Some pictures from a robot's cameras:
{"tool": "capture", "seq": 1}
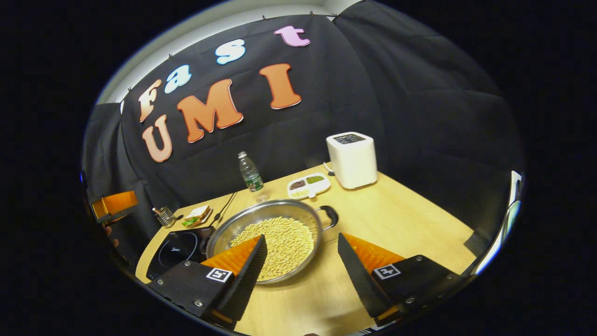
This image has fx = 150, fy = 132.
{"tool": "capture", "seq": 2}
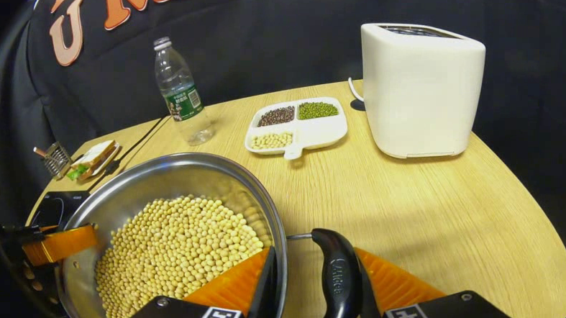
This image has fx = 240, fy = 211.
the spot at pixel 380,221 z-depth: 188 millimetres
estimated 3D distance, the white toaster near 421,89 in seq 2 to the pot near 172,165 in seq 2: 260 millimetres
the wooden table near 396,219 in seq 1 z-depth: 263 millimetres
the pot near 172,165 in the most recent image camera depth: 224 millimetres
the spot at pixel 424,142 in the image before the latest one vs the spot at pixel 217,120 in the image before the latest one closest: the spot at pixel 424,142 in the image before the latest one
